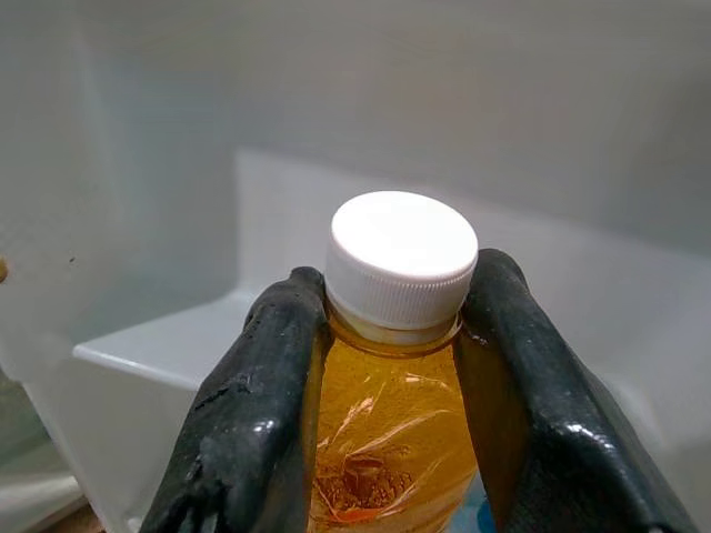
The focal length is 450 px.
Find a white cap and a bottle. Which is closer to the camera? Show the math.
White cap: at (401, 255), depth ~ 7.6 cm
Bottle: at (396, 463), depth ~ 10.4 cm
Compare the depths: 7.6 < 10.4
Answer: white cap
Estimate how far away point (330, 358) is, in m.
0.08
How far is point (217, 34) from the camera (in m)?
0.18
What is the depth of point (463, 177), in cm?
19.0
